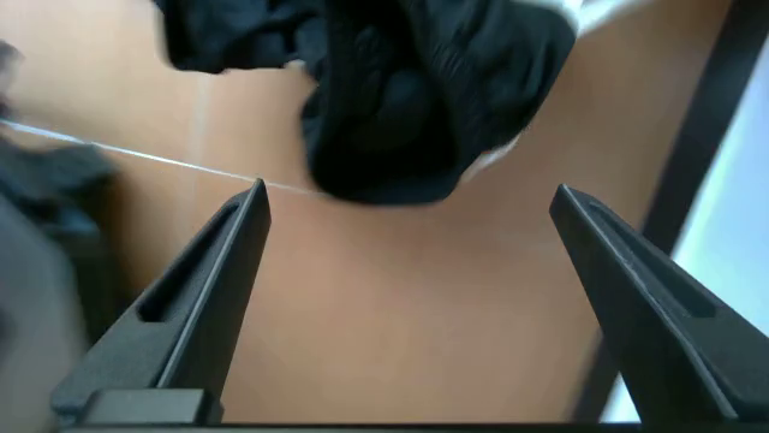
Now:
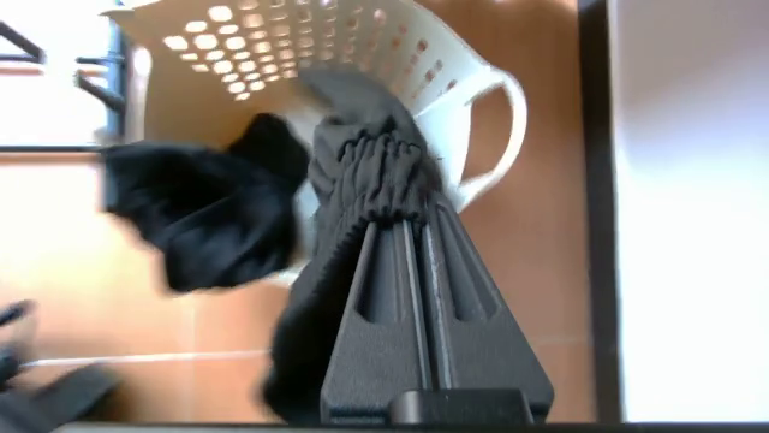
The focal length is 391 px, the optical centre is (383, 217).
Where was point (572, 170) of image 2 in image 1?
[682, 73]
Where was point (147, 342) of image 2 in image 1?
[149, 138]
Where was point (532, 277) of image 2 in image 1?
[586, 185]
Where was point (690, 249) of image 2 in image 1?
out of view
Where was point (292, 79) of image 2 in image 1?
out of view
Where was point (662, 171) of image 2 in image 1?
out of view
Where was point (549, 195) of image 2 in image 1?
[642, 97]
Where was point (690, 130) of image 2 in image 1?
out of view
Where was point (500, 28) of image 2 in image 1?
out of view
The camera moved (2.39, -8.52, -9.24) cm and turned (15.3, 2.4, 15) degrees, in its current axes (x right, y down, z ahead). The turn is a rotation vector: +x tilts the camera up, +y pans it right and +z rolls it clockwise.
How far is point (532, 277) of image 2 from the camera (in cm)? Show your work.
Match in image 1: (586, 185)
Lens distortion: small
Without the rotation = (586, 185) rotated by (-15.3, -2.4, -15) degrees = (564, 240)
Parallax in y = 240 - 277 = -37 px
Pixels from centre = 240 - 217 = 23 px
Depth = (focal length × move down - pixels from centre × move ahead) / parallax = (391 × (-8.52) - 23 × (-9.24)) / (-37) = (-3331.32 - (-212.52)) / (-37) = -3118.8 / (-37) = 84.3 cm
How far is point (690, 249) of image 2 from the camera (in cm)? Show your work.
Match in image 1: out of view, so can't triangulate
Estimated depth ≈ 66.4 cm
